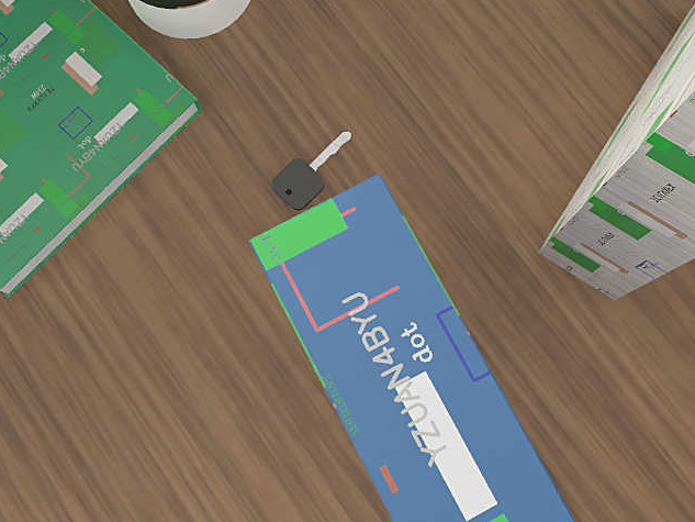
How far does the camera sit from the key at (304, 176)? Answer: Approximately 0.532 meters.
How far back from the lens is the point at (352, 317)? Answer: Approximately 0.312 meters.
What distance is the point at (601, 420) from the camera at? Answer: Approximately 0.501 meters.
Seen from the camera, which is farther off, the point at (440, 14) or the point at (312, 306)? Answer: The point at (440, 14).
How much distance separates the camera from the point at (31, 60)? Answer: Approximately 0.535 meters.
